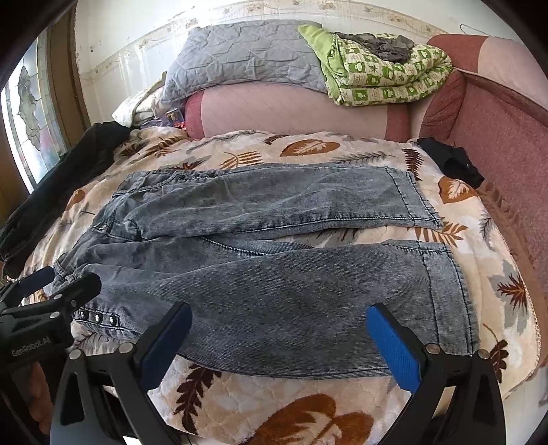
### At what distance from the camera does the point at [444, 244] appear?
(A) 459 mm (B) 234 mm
B

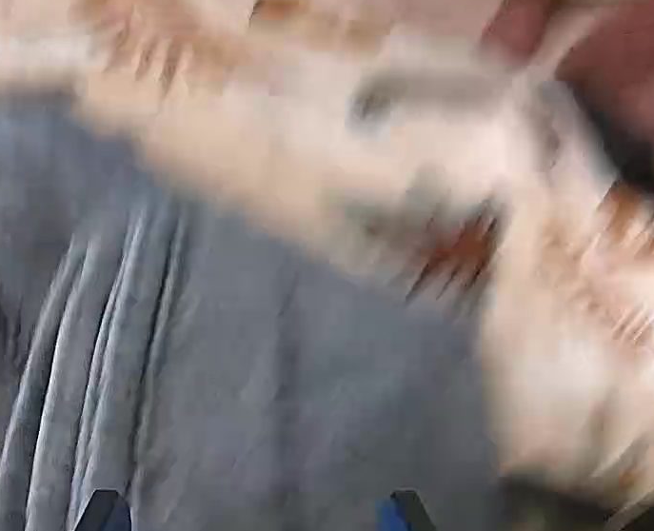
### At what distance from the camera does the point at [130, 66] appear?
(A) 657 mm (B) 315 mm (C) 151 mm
B

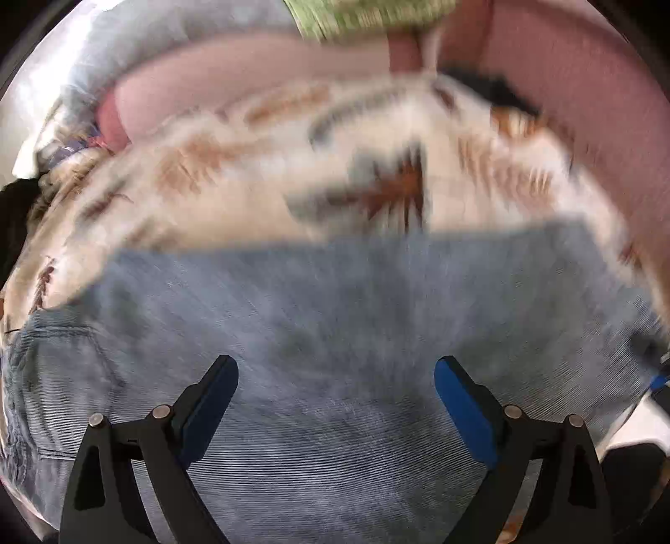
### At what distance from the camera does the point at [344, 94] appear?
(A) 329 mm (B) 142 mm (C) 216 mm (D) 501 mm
A

